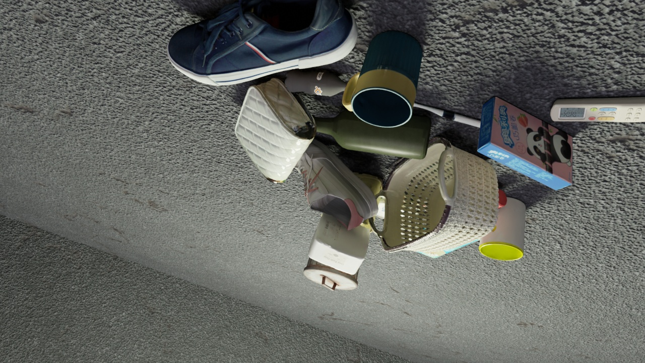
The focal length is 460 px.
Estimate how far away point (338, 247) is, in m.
0.902
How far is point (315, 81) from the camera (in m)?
0.721
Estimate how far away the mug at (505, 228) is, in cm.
93.4
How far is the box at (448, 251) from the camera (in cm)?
112.3
